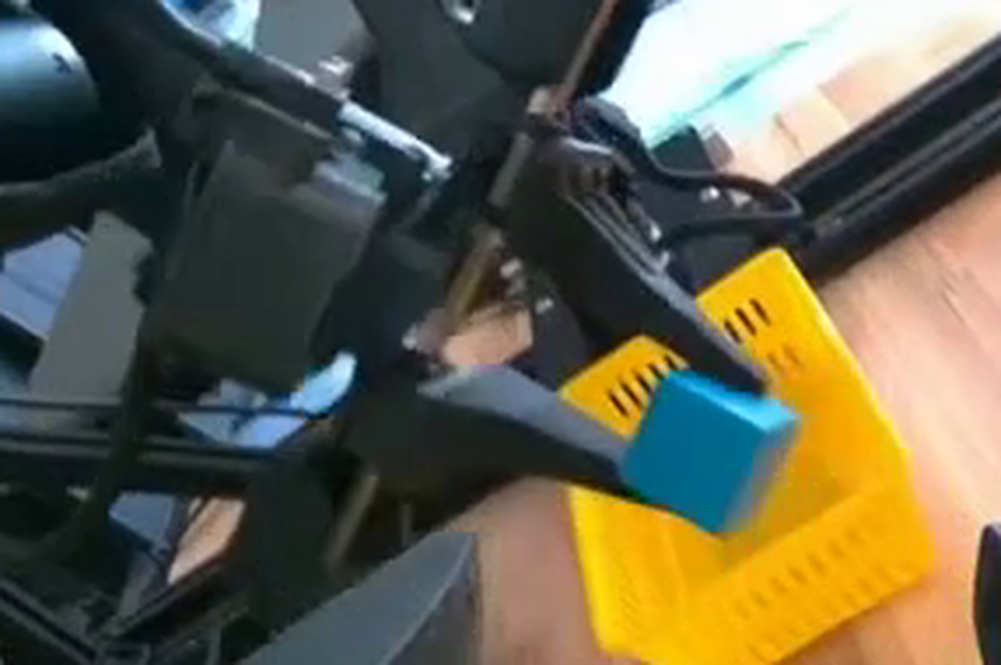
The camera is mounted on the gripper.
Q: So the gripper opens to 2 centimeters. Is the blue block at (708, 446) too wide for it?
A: Yes
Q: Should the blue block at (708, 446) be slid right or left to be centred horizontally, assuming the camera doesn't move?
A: Left
